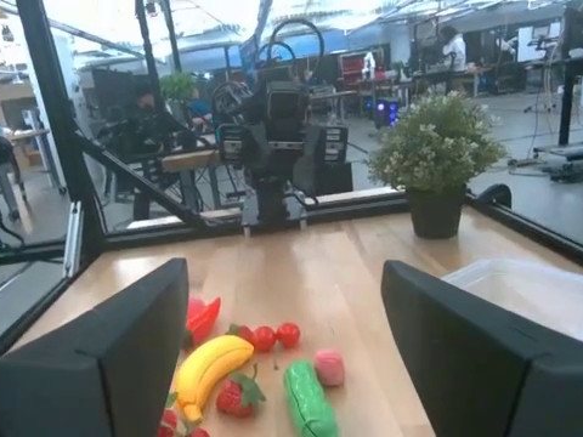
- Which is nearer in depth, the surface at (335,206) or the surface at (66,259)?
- the surface at (66,259)
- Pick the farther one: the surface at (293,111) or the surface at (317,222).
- the surface at (317,222)
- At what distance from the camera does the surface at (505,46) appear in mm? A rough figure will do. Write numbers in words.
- four thousand three hundred seventeen millimetres
